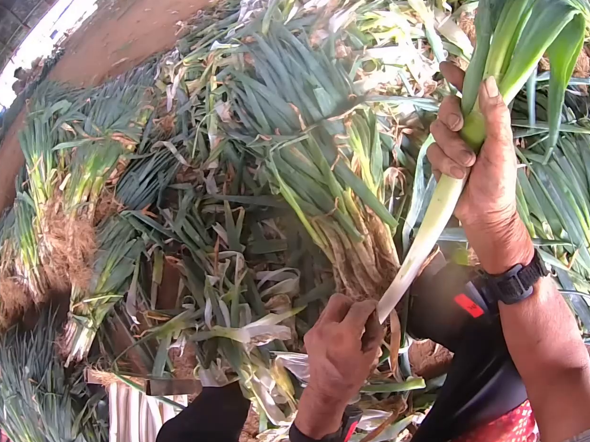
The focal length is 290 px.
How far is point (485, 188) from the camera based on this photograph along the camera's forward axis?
0.198m

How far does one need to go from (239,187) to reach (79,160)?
84.4 cm

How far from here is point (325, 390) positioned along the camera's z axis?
0.281 m

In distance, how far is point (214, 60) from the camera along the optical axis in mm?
1129

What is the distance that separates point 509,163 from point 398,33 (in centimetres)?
86.9

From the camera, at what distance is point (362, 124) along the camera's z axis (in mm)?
802

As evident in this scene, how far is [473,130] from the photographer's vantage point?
7.91 inches

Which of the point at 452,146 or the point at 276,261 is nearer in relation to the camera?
the point at 452,146

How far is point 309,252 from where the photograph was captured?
0.848 m

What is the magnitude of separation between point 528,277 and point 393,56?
844 mm

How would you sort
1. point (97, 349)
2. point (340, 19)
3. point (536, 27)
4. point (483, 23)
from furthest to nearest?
point (97, 349), point (340, 19), point (483, 23), point (536, 27)

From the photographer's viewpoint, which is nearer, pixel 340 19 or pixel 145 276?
pixel 340 19

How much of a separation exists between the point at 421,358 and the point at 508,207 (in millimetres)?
611

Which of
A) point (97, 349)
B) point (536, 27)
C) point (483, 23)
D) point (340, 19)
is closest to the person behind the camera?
point (536, 27)

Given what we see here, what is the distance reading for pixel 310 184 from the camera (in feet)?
2.647

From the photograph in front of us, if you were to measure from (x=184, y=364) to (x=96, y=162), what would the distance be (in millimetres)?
960

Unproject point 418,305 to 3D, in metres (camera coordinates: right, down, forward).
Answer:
(0.281, 0.196, 0.608)

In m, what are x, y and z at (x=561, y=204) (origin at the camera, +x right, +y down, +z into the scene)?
(0.751, -0.051, 0.567)

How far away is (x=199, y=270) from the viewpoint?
90.5cm

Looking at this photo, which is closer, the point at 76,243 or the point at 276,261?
the point at 276,261

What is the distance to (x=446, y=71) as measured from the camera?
0.221 m

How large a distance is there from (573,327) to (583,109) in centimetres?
103.4

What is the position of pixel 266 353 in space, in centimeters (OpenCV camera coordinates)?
(-7.7, 33.0, 67.1)
